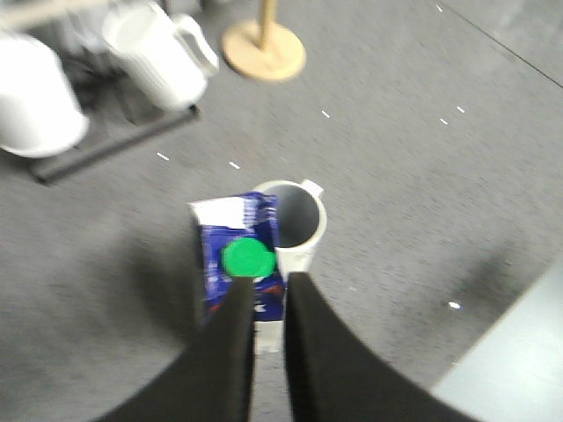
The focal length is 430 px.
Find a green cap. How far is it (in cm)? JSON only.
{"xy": [247, 258], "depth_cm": 30.8}
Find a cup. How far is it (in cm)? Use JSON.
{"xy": [302, 213], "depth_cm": 48.1}
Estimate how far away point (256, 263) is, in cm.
30.7
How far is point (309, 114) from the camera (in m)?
0.652
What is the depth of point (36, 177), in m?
0.543
